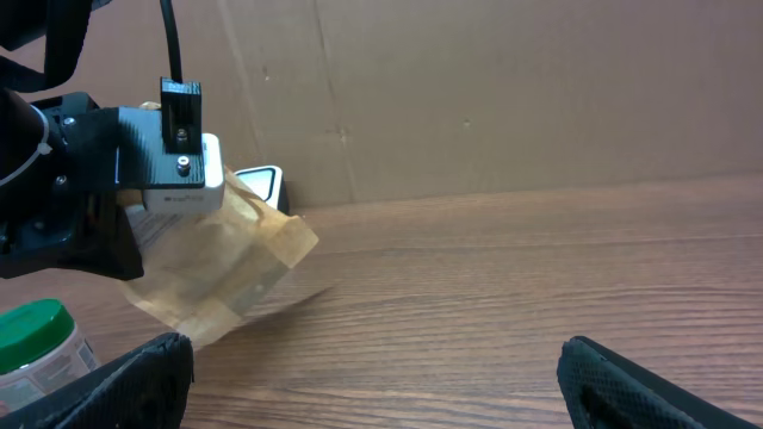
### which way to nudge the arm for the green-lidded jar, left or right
left

